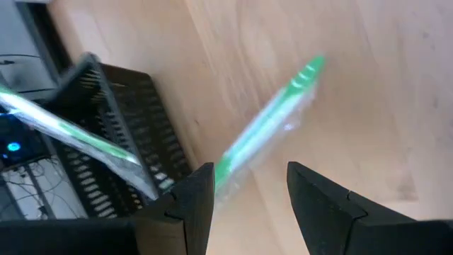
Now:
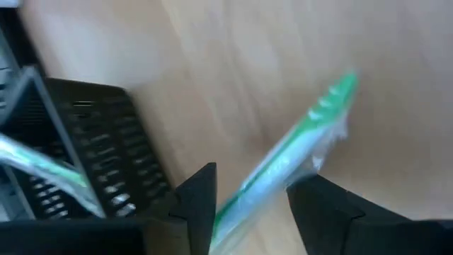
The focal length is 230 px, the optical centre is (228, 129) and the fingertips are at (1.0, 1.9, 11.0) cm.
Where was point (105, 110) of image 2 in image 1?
[138, 91]
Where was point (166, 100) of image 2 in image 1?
[185, 83]
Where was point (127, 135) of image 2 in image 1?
[154, 111]
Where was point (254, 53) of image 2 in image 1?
[258, 48]
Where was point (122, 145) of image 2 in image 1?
[150, 118]
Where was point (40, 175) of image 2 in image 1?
[77, 145]
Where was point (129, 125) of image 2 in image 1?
[155, 103]
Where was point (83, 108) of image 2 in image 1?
[121, 88]
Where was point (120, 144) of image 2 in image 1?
[148, 117]
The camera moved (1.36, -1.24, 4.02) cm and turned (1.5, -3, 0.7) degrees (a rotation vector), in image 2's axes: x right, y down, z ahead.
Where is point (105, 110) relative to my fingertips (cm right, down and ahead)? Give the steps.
Same point in image 1: (138, 91)
Lens distortion: small
Without the rotation = (138, 91) rotated by (-1.5, 3, -0.7) degrees = (152, 99)
Shift in x = 152 - 105 = 47 px
Pixels from centre = 152 - 228 = -76 px
Depth = (focal length · move right - pixels from centre · move ahead) / shift = (230 · 1.36 - (-76) · 4.02) / 47 = (312.8 - (-305.52)) / 47 = 618.32 / 47 = 13.2 cm
Right of the camera = (x - centre x) · depth / focal length = (105 - 228) · 13.2 / 230 = -7.1 cm
Down from the camera = (y - centre y) · depth / focal length = (110 - 129) · 13.2 / 230 = -1.1 cm
From the fingertips = (right, down, depth) - fingertips = (-7.1, -1.1, 13.2) - (1.0, 1.9, 11.0) = (-8.1, -3.0, 2.2) cm
Would the fingertips close on that exact spot? no
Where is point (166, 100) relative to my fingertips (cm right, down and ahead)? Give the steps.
Same point in image 1: (185, 83)
Lens distortion: small
Without the rotation = (185, 83) rotated by (-1.5, 3, -0.7) degrees = (197, 90)
Shift in x = 197 - 166 = 31 px
Pixels from centre = 197 - 228 = -31 px
Depth = (focal length · move right - pixels from centre · move ahead) / shift = (230 · 1.36 - (-31) · 4.02) / 31 = (312.8 - (-124.62)) / 31 = 437.42 / 31 = 14.1 cm
Right of the camera = (x - centre x) · depth / focal length = (166 - 228) · 14.1 / 230 = -3.8 cm
Down from the camera = (y - centre y) · depth / focal length = (100 - 129) · 14.1 / 230 = -1.8 cm
From the fingertips = (right, down, depth) - fingertips = (-3.8, -1.8, 14.1) - (1.0, 1.9, 11.0) = (-4.8, -3.7, 3.1) cm
Would the fingertips close on that exact spot? no
